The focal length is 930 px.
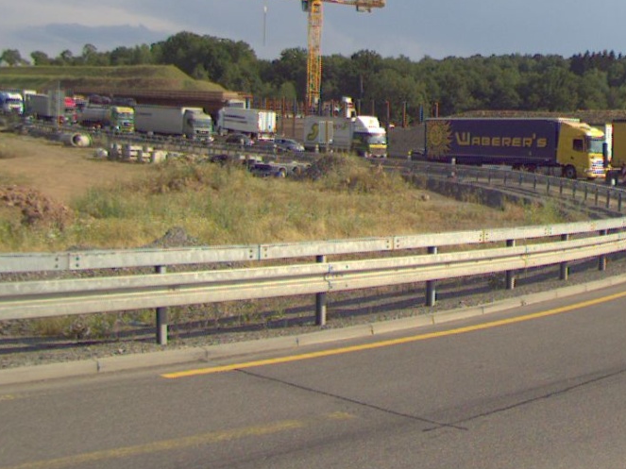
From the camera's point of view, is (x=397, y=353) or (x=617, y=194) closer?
(x=397, y=353)

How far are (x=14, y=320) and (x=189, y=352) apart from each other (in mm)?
2494

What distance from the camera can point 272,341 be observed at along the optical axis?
30.2ft

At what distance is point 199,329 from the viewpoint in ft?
32.4

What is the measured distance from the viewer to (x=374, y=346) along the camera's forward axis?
8768 mm

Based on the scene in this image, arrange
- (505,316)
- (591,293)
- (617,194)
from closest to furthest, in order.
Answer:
1. (505,316)
2. (591,293)
3. (617,194)

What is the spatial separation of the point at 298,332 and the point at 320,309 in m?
1.78

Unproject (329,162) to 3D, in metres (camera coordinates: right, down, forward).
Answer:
(1.20, -4.50, 60.42)

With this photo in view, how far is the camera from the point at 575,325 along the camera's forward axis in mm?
9818

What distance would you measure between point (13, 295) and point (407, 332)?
3.73 metres

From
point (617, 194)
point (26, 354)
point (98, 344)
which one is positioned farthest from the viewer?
point (617, 194)

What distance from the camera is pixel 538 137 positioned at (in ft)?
208

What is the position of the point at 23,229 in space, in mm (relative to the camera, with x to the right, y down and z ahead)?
(-5794, -121, 19960)

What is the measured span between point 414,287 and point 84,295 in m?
6.00

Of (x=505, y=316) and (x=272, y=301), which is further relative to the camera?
(x=272, y=301)

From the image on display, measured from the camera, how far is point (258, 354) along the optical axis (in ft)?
28.2

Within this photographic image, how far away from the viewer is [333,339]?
934 centimetres

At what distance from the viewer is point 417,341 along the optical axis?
359 inches

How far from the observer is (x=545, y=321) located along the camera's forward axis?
1028cm

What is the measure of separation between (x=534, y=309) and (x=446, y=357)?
329 centimetres

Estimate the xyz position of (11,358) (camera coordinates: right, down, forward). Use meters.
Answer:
(-2.42, 0.96, 8.08)

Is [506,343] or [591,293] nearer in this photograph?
[506,343]

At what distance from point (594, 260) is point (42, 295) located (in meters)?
11.1
